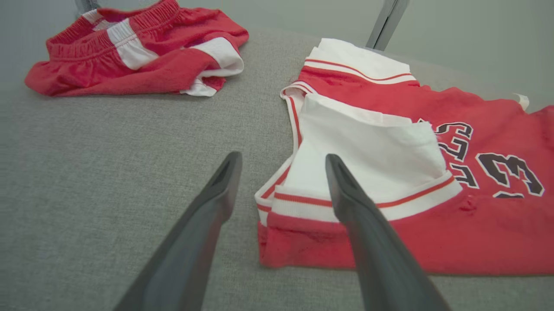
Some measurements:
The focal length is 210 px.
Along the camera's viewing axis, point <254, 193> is 6.3 inches out.
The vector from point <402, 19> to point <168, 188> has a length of 34.4 inches.
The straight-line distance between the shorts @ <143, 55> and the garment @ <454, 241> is 12.1 inches.
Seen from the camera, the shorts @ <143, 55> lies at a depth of 7.8 inches.
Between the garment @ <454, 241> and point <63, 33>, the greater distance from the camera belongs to point <63, 33>.
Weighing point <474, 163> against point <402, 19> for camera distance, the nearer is point <474, 163>.
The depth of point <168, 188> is 6.0 inches.
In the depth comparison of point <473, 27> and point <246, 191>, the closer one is point <246, 191>.
